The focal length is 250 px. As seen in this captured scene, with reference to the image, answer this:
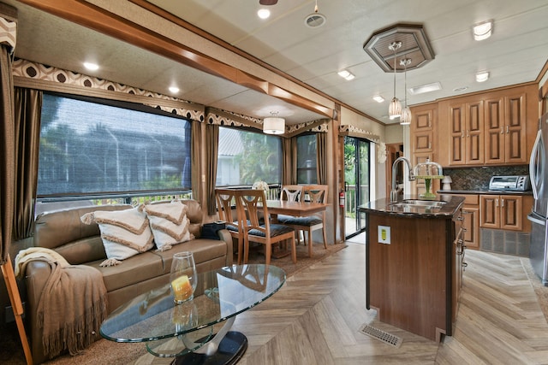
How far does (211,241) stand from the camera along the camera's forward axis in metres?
2.89

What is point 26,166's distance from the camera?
217 cm

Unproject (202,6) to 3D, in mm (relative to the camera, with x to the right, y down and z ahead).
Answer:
(-572, -1411, 2031)

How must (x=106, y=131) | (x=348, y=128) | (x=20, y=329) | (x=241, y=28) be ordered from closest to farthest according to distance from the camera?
(x=20, y=329) < (x=241, y=28) < (x=106, y=131) < (x=348, y=128)

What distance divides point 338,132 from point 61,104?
3.86 m

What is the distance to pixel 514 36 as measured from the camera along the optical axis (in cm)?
252

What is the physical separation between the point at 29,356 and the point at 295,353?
1.71m

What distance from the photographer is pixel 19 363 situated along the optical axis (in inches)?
64.9

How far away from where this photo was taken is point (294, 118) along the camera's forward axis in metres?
4.46

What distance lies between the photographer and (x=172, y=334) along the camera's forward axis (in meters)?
1.23

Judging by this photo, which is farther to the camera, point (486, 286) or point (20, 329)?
point (486, 286)

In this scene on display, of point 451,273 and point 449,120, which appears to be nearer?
point 451,273

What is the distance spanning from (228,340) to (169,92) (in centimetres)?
274

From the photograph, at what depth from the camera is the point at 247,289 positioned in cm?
173

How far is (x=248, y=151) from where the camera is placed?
14.8ft

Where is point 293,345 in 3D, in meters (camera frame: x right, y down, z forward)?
(0.14, 1.16, 1.80)

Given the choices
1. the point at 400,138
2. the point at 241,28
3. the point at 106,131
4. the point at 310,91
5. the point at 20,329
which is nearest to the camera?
the point at 20,329

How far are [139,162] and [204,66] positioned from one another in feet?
4.83

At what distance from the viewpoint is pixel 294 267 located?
333 centimetres

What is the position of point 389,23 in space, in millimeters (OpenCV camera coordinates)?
(1032, -1428, 2275)

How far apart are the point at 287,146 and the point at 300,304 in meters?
3.29

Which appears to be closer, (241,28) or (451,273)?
(451,273)

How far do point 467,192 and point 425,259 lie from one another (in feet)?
9.82
